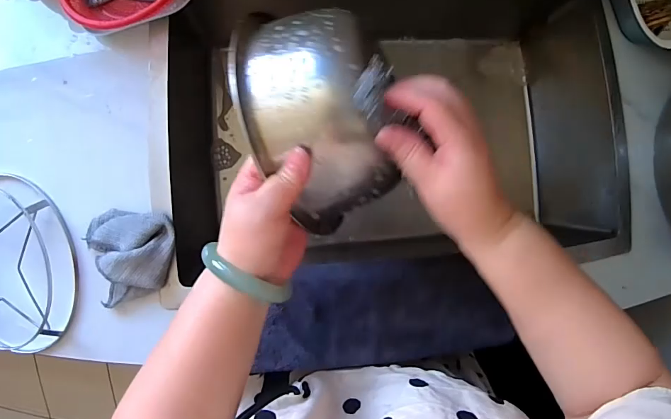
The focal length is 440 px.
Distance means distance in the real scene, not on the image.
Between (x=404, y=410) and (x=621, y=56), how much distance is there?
0.515 m

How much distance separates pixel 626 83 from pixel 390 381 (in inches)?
18.97

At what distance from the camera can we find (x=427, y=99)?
275mm

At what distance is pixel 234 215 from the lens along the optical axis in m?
0.301

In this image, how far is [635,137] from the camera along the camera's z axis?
0.477 m

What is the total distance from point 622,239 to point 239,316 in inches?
19.14

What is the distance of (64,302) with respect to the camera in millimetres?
425

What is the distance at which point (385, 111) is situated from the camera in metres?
0.285

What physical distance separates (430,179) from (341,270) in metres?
0.188

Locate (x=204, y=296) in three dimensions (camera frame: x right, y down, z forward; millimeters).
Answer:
(-94, 64, 302)

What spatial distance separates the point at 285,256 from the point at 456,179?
0.442ft

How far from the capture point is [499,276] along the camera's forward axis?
0.957 ft

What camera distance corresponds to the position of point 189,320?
0.971 feet

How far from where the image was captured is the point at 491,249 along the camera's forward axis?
0.949 ft

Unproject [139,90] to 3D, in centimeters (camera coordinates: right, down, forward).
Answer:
(-21.4, -12.5, 42.7)

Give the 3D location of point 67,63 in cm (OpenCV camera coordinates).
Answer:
(-32.0, -16.5, 42.5)

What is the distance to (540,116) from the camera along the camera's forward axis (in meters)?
0.660
